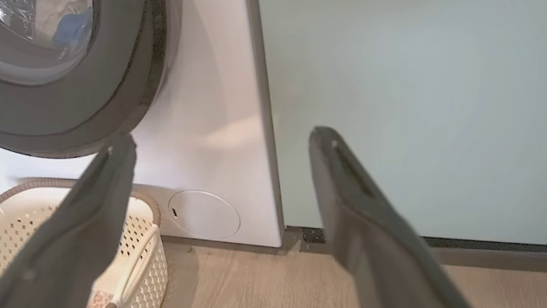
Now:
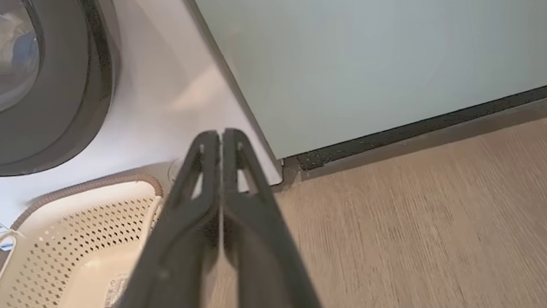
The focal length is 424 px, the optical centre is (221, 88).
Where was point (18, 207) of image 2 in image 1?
[8, 181]
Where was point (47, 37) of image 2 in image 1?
[102, 34]
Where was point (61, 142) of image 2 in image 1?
[75, 134]
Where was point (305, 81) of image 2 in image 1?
hidden
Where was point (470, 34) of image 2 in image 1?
[528, 172]
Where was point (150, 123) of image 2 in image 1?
[170, 147]
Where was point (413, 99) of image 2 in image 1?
[444, 214]
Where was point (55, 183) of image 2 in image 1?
[51, 170]
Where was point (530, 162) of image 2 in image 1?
out of view
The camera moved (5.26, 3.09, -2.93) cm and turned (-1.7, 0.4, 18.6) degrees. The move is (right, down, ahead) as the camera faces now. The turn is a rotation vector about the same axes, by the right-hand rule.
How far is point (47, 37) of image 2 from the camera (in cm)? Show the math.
Same point in image 1: (102, 34)
Lens distortion: small
Corrected for the turn = (102, 34) rotated by (1.7, -0.4, -18.6) degrees = (85, 63)
Shift in x = 85 - 47 = 38 px
Pixels from centre = 85 - 221 = -136 px
Depth = (focal length × move right - pixels from centre × move ahead) / shift = (424 × 5.26 - (-136) × (-2.93)) / 38 = (2230.24 - 398.48) / 38 = 1831.76 / 38 = 48.2 cm
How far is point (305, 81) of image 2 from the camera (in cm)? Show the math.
Same point in image 1: hidden, so can't triangulate
Depth by eye ≈ 53.3 cm
